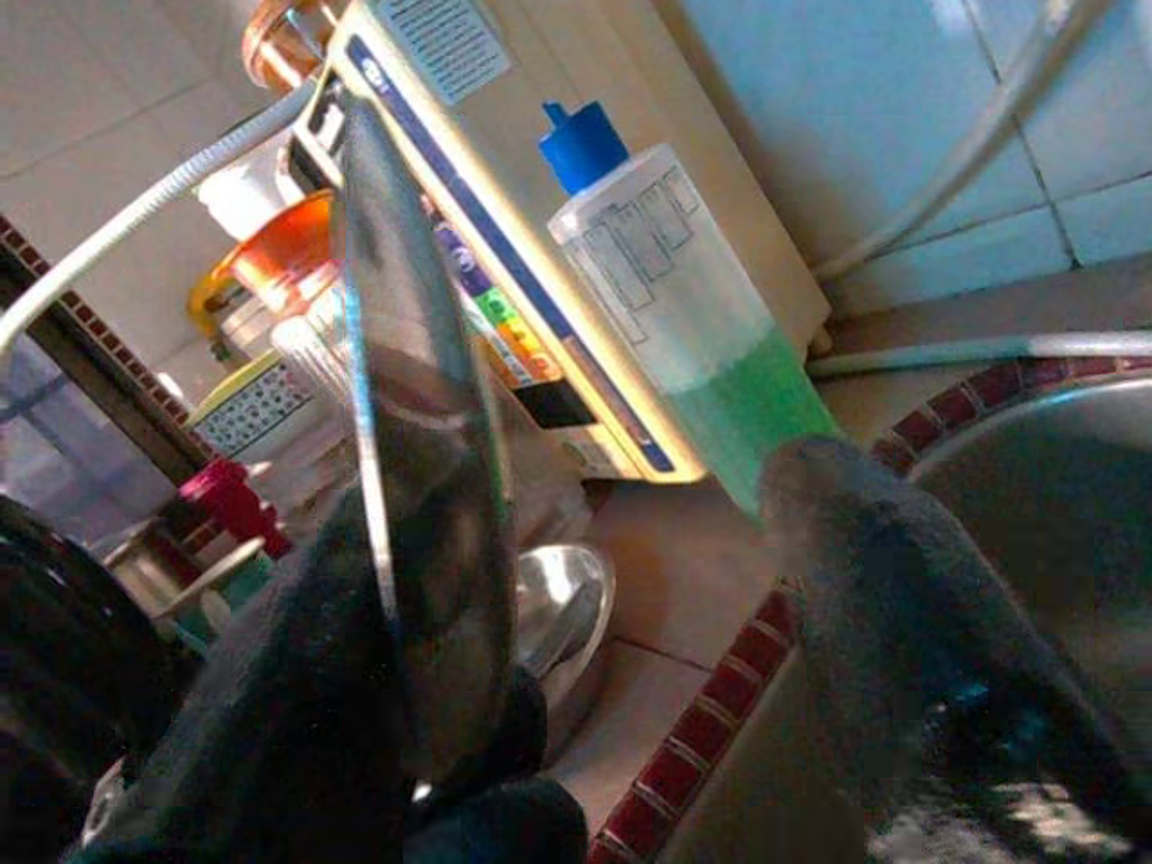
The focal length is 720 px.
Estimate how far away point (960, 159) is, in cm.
36.0
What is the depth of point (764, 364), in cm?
30.6
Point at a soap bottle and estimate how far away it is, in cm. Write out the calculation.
Position in the image: (638, 233)
Edge pixels: (618, 331), (733, 254)
Apparent size = √((733 - 618)² + (331 - 254)²) = 138 px
Physical size ≈ 5.8 cm
Depth = focal length × physical size / apparent size = 720 × 5.8 / 138 = 30.3 cm
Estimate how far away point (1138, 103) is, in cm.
30.3
